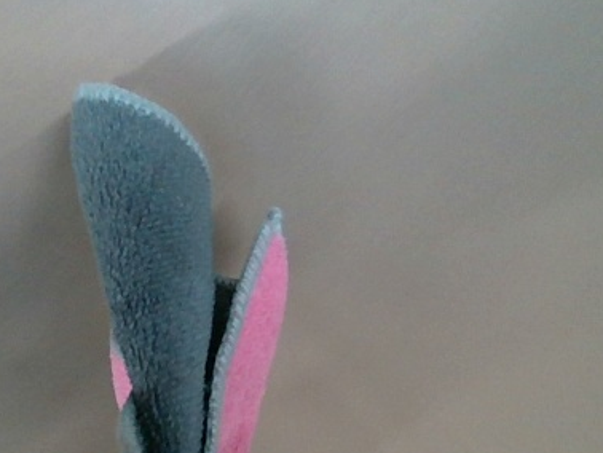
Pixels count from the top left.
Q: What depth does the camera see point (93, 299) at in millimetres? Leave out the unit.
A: 236
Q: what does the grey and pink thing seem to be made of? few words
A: soft, fuzzy fabric
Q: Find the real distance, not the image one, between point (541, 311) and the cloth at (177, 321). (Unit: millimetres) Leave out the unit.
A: 191
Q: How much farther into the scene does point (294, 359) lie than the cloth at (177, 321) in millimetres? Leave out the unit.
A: 125
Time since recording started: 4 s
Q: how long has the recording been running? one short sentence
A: It has been running for 4 s.
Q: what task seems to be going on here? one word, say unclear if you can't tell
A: Unclear
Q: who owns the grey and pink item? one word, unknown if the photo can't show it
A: Unknown
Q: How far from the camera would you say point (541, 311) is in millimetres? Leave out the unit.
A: 279
